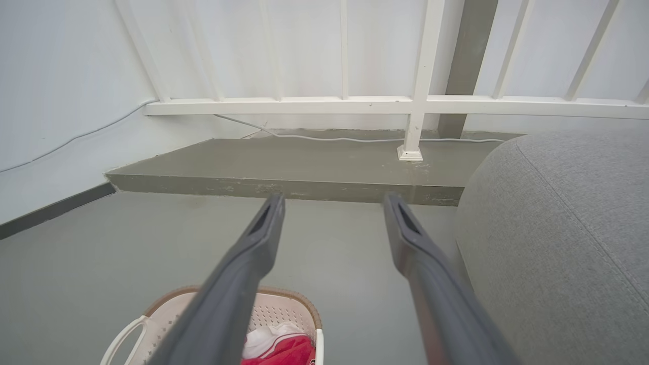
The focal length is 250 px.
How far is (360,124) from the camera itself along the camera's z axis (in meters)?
0.96

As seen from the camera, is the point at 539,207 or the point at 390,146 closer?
the point at 539,207

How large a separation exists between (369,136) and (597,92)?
2.135ft

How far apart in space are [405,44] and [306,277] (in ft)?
2.49

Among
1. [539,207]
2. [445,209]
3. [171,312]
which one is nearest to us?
[539,207]

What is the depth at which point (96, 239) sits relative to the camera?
67.4 centimetres

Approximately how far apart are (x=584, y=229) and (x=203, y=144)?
1007mm

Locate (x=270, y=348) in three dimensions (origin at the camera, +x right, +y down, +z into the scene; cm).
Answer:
(-8.9, 27.7, 40.7)

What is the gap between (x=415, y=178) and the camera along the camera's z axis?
27.05 inches

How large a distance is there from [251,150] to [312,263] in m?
0.47

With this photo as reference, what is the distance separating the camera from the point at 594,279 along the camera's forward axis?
0.21m

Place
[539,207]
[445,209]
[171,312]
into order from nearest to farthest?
[539,207] → [171,312] → [445,209]

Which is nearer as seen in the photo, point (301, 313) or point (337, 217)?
point (301, 313)

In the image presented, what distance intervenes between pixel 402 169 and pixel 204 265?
0.58 m

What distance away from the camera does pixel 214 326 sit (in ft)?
0.18

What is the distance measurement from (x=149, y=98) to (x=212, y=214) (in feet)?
1.41

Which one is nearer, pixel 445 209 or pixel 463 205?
pixel 463 205

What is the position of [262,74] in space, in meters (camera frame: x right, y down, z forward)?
(-0.225, -0.386, 0.902)

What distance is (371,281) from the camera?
533 mm

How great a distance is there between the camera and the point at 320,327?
34.1 centimetres

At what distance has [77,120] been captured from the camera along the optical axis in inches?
27.10

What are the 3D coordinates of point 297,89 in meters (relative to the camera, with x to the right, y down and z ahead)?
(-0.101, -0.342, 0.935)

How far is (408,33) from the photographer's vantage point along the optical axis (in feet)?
2.54
